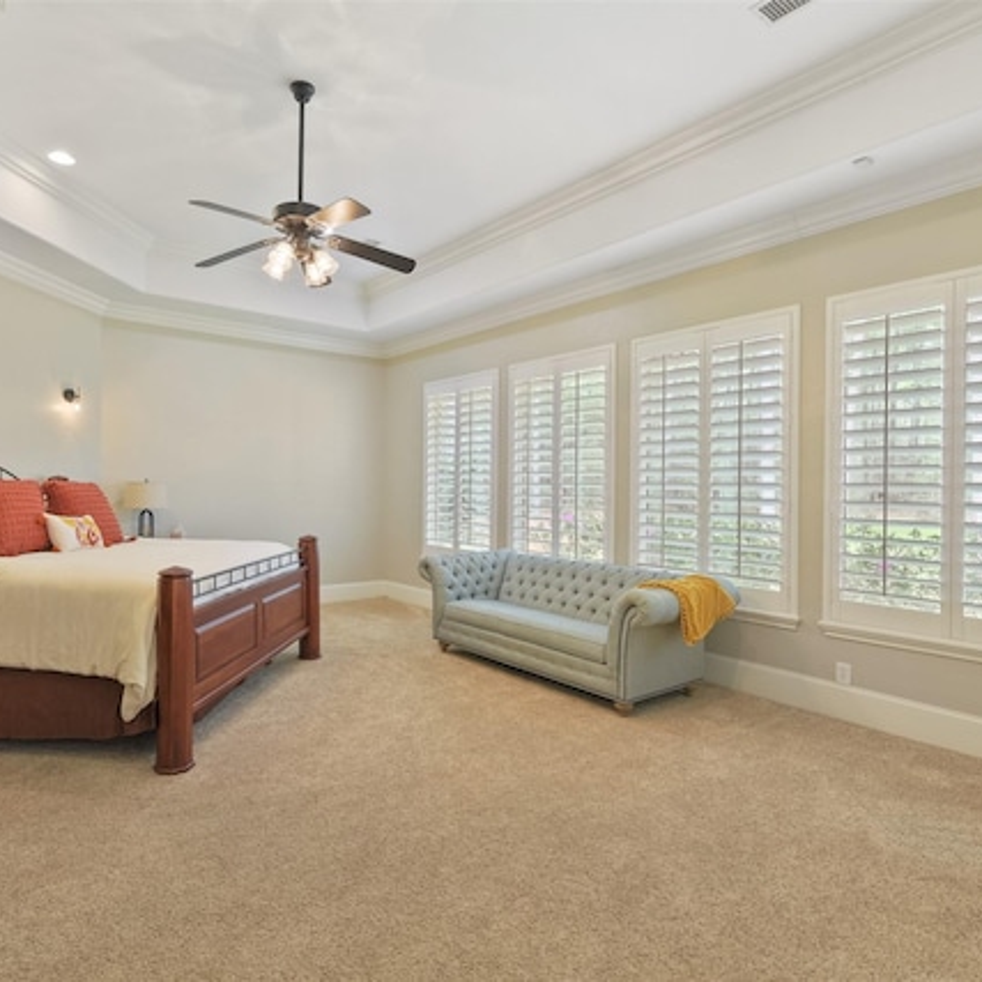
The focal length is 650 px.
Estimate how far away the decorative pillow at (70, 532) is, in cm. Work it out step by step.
Endpoints: (46, 532), (101, 532)
Actual span ≈ 36.1 cm
Span in the image = 101 - 46 = 55 px
Distance = focal length × actual span / span in the image = 650 × 36.1 / 55 = 426.6 cm
